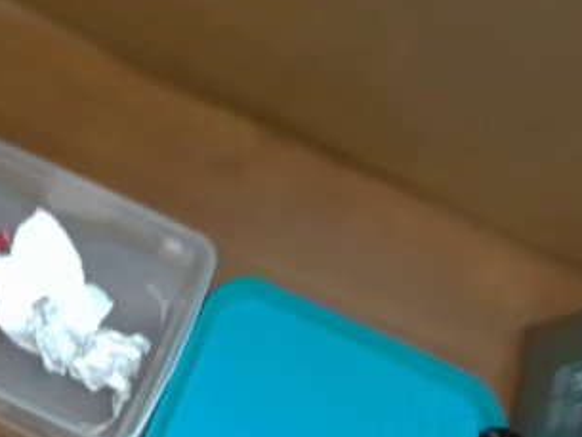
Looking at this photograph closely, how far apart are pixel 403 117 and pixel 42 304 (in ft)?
1.30

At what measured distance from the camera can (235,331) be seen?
23.25 inches

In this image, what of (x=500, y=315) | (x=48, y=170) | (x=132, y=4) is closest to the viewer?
(x=48, y=170)

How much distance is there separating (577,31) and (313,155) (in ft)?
0.93

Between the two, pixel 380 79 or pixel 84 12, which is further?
pixel 84 12

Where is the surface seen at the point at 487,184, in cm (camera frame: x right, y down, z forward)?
(19.9, -3.5, 69.3)

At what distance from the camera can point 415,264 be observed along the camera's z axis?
692mm

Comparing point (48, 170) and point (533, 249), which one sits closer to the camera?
point (48, 170)

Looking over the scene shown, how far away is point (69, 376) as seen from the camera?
51.9 cm

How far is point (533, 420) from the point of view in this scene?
61.1 centimetres

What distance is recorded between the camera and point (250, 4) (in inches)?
23.68

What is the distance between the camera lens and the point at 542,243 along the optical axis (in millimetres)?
739

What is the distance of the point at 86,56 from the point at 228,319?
1.148 feet

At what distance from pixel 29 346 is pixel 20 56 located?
349 mm

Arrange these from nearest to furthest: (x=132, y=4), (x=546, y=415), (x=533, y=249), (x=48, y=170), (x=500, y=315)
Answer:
(x=48, y=170) → (x=546, y=415) → (x=132, y=4) → (x=500, y=315) → (x=533, y=249)

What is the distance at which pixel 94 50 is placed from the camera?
0.70 metres

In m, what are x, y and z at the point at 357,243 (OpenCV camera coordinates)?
(0.067, 0.027, 0.684)

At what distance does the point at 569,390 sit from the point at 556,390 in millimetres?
16

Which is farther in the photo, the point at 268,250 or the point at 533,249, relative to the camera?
the point at 533,249

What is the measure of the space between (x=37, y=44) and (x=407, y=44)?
407 mm

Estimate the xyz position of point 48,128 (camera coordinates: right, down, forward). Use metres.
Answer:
(-0.260, -0.097, 0.636)

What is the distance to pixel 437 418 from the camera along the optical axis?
0.61 metres

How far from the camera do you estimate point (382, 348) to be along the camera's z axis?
62.4 centimetres
